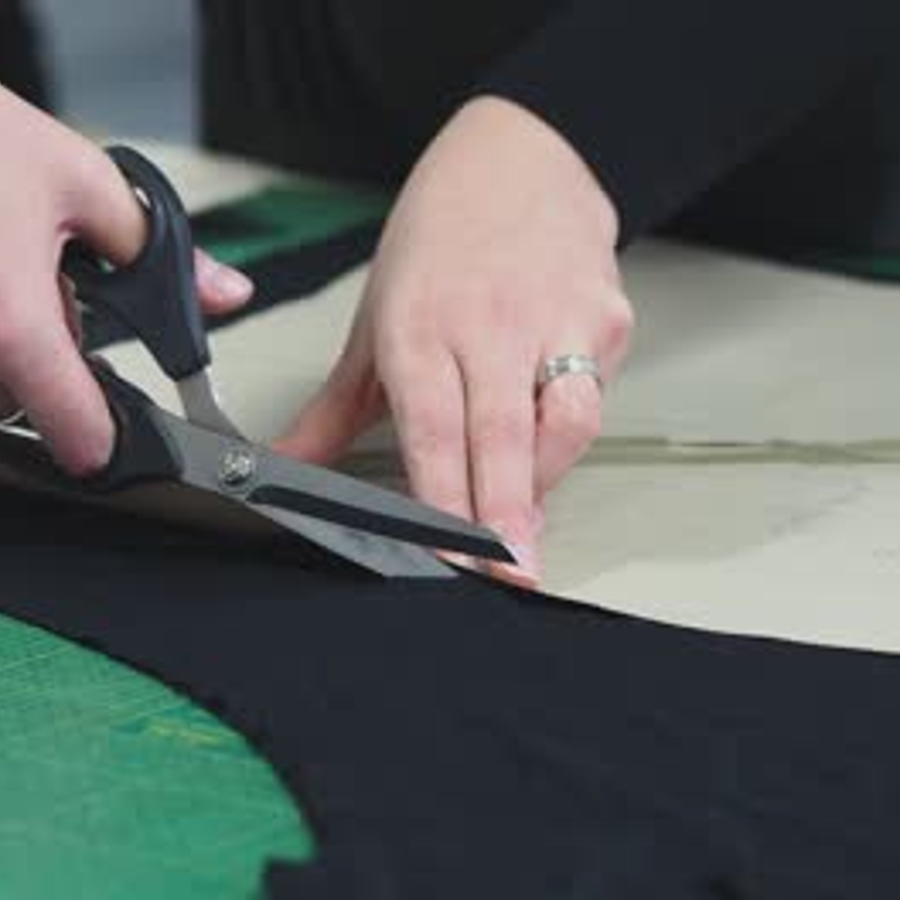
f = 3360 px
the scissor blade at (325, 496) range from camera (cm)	117.9
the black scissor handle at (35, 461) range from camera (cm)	121.9
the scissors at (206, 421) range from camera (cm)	118.2
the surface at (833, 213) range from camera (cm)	167.0
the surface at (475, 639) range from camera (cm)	112.6
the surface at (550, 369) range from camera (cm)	128.1
